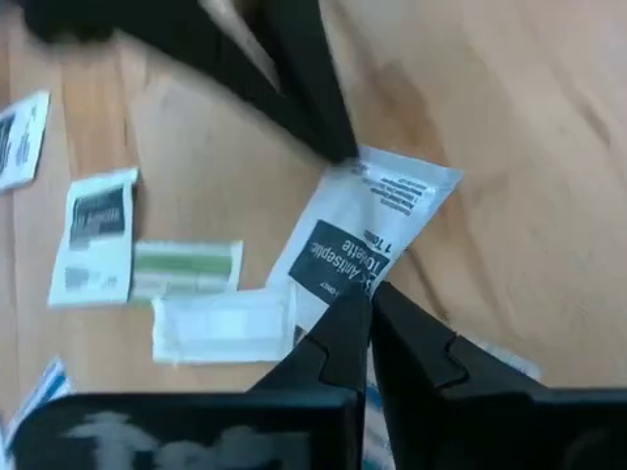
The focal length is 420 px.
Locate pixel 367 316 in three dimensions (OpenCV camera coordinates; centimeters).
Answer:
(1.1, 1.6, 8.5)

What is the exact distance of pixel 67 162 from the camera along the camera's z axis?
208mm

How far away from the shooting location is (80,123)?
21.1 cm

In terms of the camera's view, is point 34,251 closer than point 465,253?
No

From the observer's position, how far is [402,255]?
115 mm

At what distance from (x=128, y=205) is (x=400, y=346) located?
5.41 inches

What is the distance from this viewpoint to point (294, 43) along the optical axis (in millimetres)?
99

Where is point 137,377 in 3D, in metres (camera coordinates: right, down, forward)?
(-0.061, 0.050, 0.152)

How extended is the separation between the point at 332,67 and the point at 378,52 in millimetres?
36

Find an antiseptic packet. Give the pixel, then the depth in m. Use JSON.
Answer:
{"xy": [358, 242], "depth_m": 0.119}

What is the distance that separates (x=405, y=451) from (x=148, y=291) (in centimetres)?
11.5

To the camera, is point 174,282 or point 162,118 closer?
point 174,282

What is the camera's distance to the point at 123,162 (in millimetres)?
186

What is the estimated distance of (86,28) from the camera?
0.078 metres

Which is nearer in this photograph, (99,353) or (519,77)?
(519,77)

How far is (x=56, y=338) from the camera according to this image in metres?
0.179

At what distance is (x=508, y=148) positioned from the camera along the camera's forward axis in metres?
0.108

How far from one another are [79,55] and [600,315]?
25.7 cm
